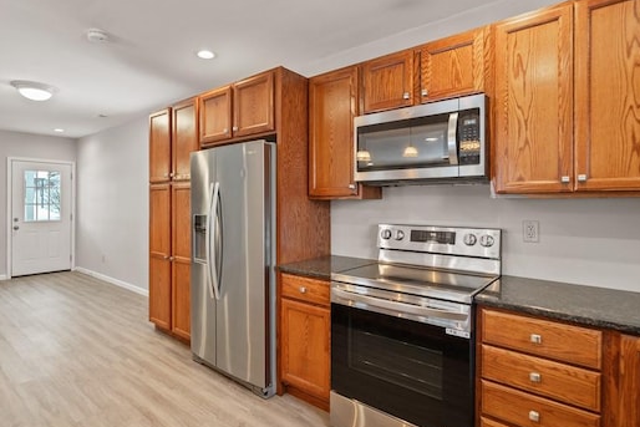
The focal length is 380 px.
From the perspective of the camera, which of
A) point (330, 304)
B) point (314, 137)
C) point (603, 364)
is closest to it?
point (603, 364)

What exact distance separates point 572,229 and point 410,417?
138cm

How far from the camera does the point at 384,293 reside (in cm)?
215

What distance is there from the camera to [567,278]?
2.28 metres

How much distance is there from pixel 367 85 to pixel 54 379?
3260mm

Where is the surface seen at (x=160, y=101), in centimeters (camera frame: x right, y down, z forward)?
(-205, -144, 461)

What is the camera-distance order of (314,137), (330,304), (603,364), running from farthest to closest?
(314,137) → (330,304) → (603,364)

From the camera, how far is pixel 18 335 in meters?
3.64

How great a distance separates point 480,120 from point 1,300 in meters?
6.15

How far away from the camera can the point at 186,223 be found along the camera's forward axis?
3.47 m

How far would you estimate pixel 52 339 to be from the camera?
357cm

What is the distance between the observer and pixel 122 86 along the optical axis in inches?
154

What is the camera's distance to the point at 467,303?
1.91 m

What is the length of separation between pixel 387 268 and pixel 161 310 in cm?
248

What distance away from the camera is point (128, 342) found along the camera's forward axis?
3.57 metres

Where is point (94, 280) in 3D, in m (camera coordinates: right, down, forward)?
(-3.87, 1.15, 6.15)

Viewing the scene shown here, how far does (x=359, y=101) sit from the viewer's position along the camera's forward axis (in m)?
2.68

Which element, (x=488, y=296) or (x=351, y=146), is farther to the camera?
(x=351, y=146)

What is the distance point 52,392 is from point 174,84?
304 centimetres

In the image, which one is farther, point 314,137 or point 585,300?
point 314,137

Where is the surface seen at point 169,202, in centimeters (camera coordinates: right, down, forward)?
(-151, -11, 364)

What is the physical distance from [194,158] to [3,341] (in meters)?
2.70

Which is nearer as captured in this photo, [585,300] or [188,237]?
[585,300]
